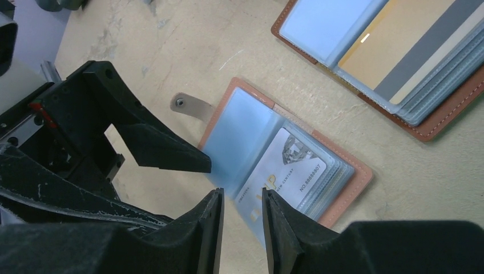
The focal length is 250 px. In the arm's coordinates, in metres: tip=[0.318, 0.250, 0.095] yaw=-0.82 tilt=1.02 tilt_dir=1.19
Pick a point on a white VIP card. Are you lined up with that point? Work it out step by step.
White VIP card: pixel (289, 168)
Going straight down, the gripper lands at: (287, 177)
Gap right in the image ≈ 0.001 m
Gap up in the image ≈ 0.007 m
Image right, in the arm's axes = (cos(yaw), sin(yaw)) = (cos(-0.82), sin(-0.82)) = (0.682, -0.731)
Image up, in the arm's axes = (-sin(yaw), cos(yaw)) = (0.731, 0.682)
Move = gap right · image right + gap up · image up = 0.001 · (0.682, -0.731) + 0.007 · (0.731, 0.682) = (0.006, 0.004) m
Goal = tip + move = (0.318, 0.250) + (0.006, 0.004) = (0.324, 0.254) m
Distance to move = √(0.006² + 0.004²) = 0.007 m
Lined up (within 0.02 m)? 0.007 < 0.02, so yes
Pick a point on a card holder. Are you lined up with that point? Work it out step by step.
Card holder: pixel (251, 127)
Going straight down, the gripper lands at: (287, 177)
Gap right in the image ≈ -0.042 m
Gap up in the image ≈ 0.045 m
Image right, in the arm's axes = (cos(yaw), sin(yaw)) = (cos(-0.82), sin(-0.82)) = (0.682, -0.731)
Image up, in the arm's axes = (-sin(yaw), cos(yaw)) = (0.731, 0.682)
Move = gap right · image right + gap up · image up = -0.042 · (0.682, -0.731) + 0.045 · (0.731, 0.682) = (0.004, 0.061) m
Goal = tip + move = (0.318, 0.250) + (0.004, 0.061) = (0.322, 0.311) m
Distance to move = √(0.004² + 0.061²) = 0.061 m
Lined up (within 0.02 m)? 0.061 ≥ 0.02, so no
